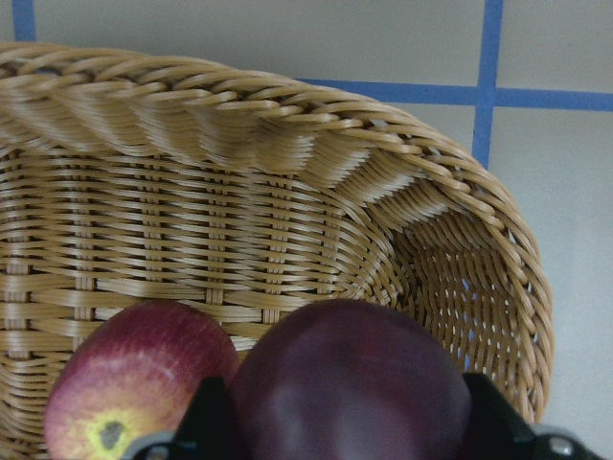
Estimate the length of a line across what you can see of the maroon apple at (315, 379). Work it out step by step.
Physical size ≈ 7.2 cm
Edges: (234, 379), (463, 379)
Size in pixels = 463 − 234 = 229 px
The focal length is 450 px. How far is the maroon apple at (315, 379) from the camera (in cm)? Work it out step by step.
Distance = focal length × physical size ÷ size in pixels = 450 × 7.2 ÷ 229 = 14.1 cm
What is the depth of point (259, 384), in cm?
13.6
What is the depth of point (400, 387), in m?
0.128
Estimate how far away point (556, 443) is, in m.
0.103
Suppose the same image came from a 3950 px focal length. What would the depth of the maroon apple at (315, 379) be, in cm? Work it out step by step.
Distance = focal length × physical size ÷ size in pixels = 3950 × 7.2 ÷ 229 = 124.2 cm
